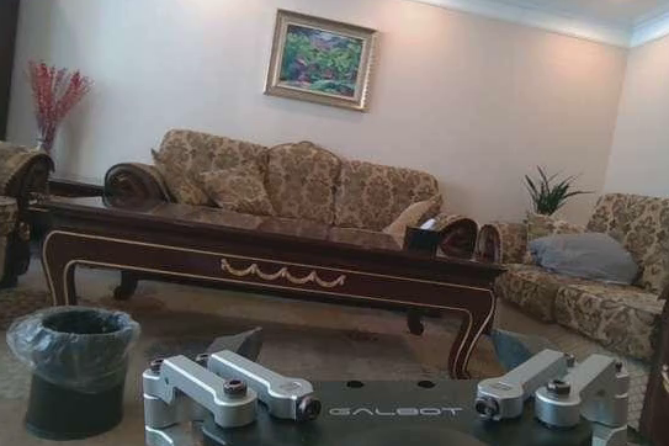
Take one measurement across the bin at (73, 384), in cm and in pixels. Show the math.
Real span ≈ 34.3 cm
Edges: (73, 306), (73, 439)
Apparent span = 439 - 306 = 133 px
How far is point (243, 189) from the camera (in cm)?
325.0
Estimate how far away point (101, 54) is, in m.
3.552
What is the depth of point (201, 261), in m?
1.741
